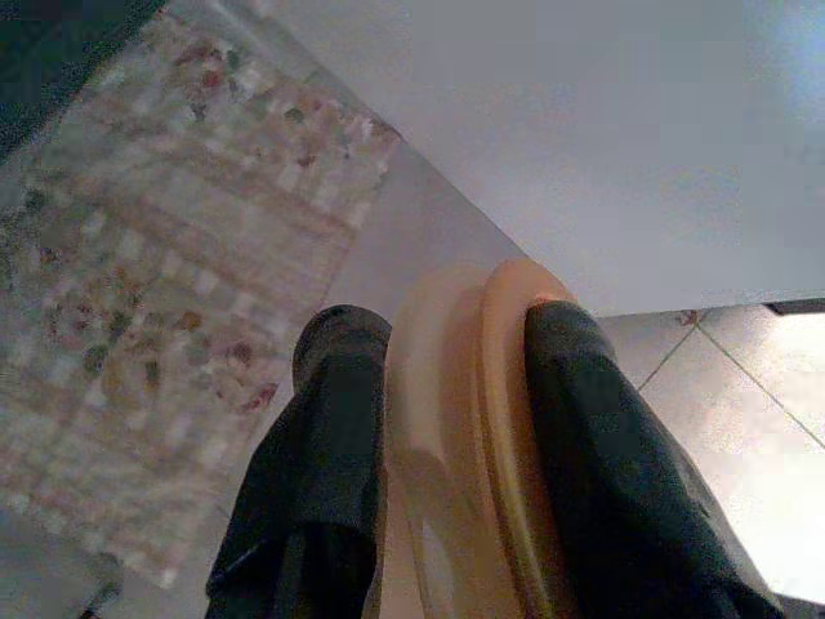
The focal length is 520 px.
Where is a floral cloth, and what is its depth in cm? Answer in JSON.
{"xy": [154, 232], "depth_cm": 64.2}
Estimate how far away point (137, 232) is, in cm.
64.0
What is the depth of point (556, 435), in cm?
6.0
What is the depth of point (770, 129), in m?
0.26
